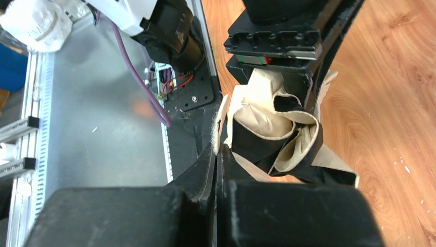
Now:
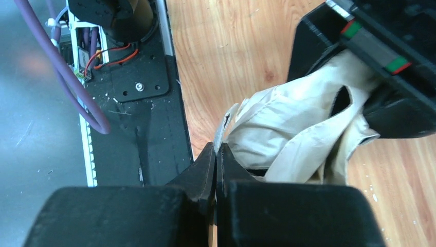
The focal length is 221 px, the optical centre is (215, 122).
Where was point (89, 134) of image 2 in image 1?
[166, 135]
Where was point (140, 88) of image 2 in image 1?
[195, 100]
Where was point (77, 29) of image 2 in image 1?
[159, 71]
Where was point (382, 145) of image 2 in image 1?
[409, 118]
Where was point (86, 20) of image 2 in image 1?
[161, 63]
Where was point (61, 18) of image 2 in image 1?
[152, 67]
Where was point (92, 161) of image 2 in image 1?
[168, 152]
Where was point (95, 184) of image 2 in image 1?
[170, 167]
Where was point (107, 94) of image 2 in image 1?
[176, 107]
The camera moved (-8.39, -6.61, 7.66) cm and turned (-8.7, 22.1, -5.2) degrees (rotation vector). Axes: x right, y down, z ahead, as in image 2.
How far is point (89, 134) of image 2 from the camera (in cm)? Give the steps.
Same point in image 1: (166, 135)
Lens distortion: small
Without the rotation = (166, 135) rotated by (8.7, -22.1, 5.2) degrees = (62, 90)
Shift in y = 90 - 134 = -44 px
Pixels from centre = 90 - 122 = -32 px
Depth = (focal length × move down - pixels from centre × move ahead) / shift = (221 × (-6.61) - (-32) × 7.66) / (-44) = (-1460.81 - (-245.12)) / (-44) = -1215.69 / (-44) = 27.6 cm
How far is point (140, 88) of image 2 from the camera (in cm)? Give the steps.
Same point in image 1: (195, 100)
Lens distortion: small
Without the rotation = (195, 100) rotated by (8.7, -22.1, 5.2) degrees = (103, 54)
Shift in x = 103 - 140 = -37 px
Pixels from centre = 103 - 215 = -112 px
Depth = (focal length × move right - pixels from centre × move ahead) / shift = (221 × (-8.39) - (-112) × 7.66) / (-37) = (-1854.19 - (-857.92)) / (-37) = -996.27 / (-37) = 26.9 cm
